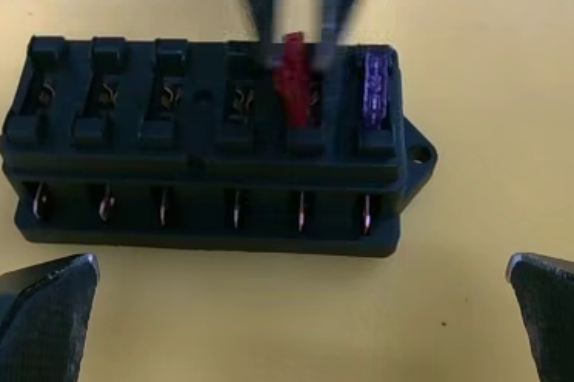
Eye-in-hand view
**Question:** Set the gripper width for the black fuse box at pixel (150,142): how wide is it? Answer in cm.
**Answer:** 4.6 centimeters, roughly.

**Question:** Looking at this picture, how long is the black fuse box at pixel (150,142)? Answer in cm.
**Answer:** It comes to about 9.8 centimeters.

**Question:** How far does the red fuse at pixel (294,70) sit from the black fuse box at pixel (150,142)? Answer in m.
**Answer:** approx 0.033 meters

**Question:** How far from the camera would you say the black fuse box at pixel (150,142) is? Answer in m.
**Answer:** That's 0.125 meters.

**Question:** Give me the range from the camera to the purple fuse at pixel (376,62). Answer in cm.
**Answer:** The camera is 13.0 centimeters from the purple fuse at pixel (376,62).

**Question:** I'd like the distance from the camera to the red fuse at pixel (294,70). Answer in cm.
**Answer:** 12.4 centimeters.

